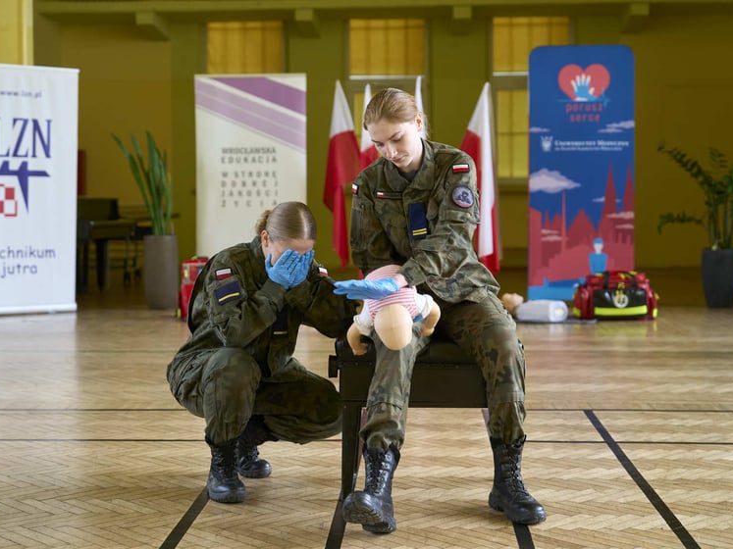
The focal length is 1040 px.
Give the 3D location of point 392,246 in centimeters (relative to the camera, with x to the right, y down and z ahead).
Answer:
(7, -8, 285)

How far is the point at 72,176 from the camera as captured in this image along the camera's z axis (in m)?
7.59

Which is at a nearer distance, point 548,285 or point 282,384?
point 282,384

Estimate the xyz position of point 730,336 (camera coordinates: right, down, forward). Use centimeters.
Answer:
(217, 37, 625)

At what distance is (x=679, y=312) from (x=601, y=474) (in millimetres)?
4949

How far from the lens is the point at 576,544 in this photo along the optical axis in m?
2.39

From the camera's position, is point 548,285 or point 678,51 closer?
point 548,285

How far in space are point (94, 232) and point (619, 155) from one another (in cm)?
486

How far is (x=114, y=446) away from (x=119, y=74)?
33.1 ft

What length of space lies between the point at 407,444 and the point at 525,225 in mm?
9309

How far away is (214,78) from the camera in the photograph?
7.73m

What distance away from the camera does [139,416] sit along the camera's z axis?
3907mm

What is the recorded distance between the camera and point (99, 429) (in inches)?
144

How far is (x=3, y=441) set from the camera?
3481 millimetres

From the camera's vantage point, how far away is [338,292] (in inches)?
94.6

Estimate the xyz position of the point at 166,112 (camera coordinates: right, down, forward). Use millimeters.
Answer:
(-2451, -1988, 12763)

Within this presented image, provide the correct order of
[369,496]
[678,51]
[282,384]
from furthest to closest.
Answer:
[678,51] → [282,384] → [369,496]

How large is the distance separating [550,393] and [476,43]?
853 cm

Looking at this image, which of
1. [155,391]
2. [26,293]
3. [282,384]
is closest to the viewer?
[282,384]

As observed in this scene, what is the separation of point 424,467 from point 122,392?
1.74 metres

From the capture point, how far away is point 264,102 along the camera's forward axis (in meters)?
7.68

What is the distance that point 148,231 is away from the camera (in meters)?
10.7
